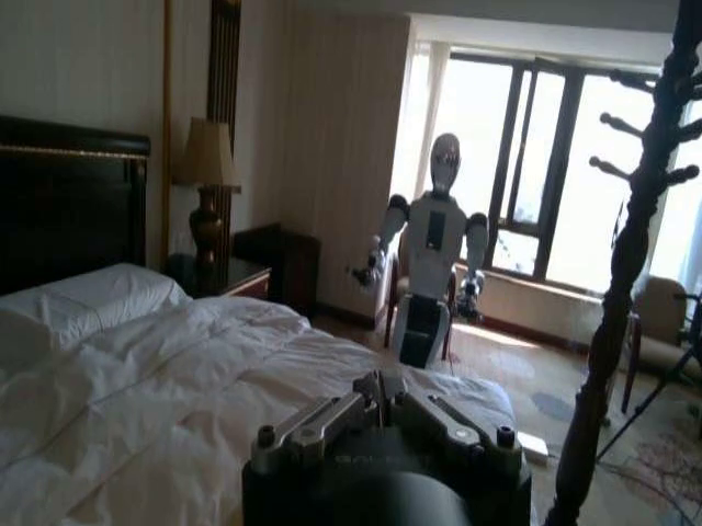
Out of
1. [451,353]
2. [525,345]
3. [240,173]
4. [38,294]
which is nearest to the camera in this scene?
[38,294]

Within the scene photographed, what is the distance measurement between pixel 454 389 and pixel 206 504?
3.391ft

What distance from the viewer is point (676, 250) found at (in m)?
3.707

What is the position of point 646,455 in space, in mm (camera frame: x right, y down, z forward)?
(2091, 998, 2544)

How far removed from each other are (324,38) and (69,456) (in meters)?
3.339

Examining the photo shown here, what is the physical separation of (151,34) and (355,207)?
203.7 cm

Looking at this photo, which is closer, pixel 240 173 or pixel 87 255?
pixel 87 255

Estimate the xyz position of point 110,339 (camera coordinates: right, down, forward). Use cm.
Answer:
(-88.0, 18.5, 126.7)

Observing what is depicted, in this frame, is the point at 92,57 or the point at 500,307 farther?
the point at 500,307

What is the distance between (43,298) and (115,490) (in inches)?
37.48

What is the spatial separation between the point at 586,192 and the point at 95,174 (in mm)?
4558

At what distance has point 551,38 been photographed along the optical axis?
308.6cm

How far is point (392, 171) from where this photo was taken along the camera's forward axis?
348.3cm

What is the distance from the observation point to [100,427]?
923 millimetres

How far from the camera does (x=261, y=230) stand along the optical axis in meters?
3.430

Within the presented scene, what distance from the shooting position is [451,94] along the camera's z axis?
4279 millimetres

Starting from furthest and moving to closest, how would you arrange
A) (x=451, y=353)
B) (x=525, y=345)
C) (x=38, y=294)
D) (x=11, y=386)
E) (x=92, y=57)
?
(x=525, y=345) → (x=451, y=353) → (x=92, y=57) → (x=38, y=294) → (x=11, y=386)

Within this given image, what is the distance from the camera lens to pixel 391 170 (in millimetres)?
3481

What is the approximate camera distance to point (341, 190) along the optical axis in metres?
3.621

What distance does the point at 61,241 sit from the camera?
1.682 metres

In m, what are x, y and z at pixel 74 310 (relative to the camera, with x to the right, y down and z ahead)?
(-1.120, 0.120, 1.402)

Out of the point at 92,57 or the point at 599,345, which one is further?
the point at 92,57

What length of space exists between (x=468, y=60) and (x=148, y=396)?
4291mm
